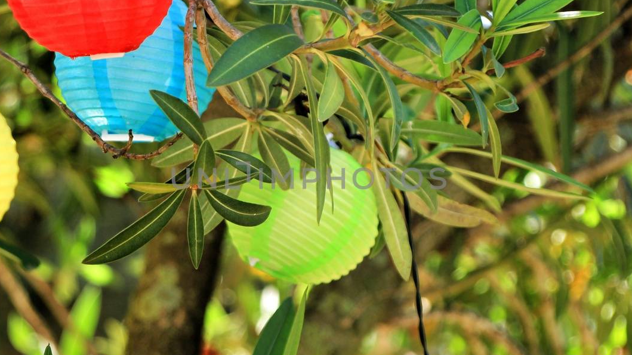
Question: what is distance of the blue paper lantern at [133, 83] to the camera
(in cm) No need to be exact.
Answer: About 67 centimetres.

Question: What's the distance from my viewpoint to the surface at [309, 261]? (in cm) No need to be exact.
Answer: About 71 centimetres.

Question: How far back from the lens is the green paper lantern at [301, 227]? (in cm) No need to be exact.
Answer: About 70 centimetres.

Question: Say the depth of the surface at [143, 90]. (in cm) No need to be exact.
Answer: About 68 centimetres.

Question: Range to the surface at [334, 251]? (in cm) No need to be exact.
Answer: About 71 centimetres.

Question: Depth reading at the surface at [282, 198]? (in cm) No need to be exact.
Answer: About 70 centimetres.

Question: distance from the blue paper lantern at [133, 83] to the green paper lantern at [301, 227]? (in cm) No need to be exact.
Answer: About 11 centimetres.

